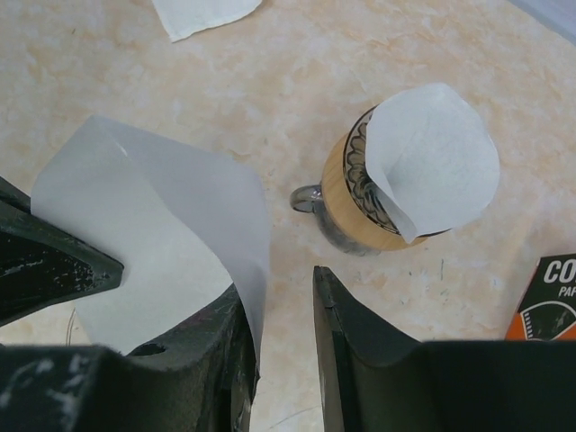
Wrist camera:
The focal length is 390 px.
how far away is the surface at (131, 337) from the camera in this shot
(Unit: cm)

19.0 cm, roughly.

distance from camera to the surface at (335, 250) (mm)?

Depth: 442 mm.

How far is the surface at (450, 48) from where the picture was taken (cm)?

Somewhere near 50.2 cm.

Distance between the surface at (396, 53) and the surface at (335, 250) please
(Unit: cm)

Best guess: 26.7 cm.

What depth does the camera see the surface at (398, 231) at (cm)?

I'd estimate 28.7 cm.

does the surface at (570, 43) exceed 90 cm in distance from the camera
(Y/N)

N

